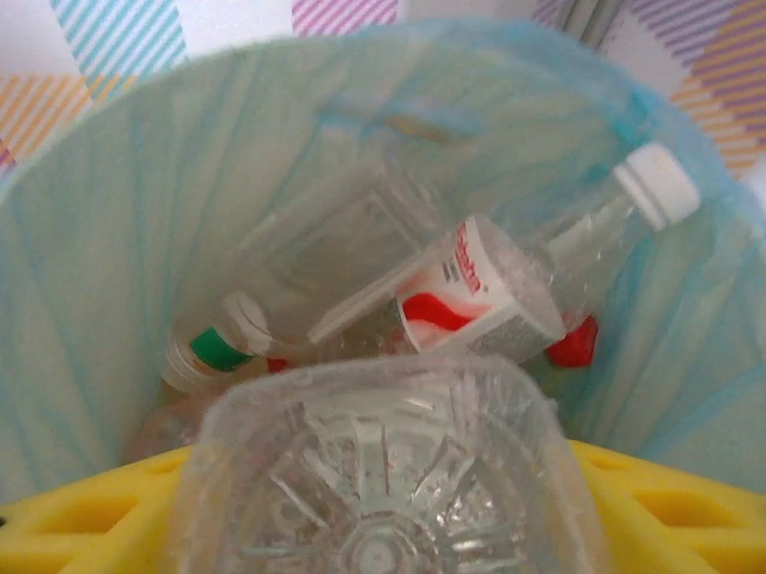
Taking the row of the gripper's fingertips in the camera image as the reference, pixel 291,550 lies below it.
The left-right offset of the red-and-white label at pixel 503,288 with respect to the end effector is 4.7 cm right.
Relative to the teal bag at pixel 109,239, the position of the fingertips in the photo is lower.
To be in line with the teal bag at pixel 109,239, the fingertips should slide 10.3 cm left.
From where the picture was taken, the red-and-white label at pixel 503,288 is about 18.5 cm away.
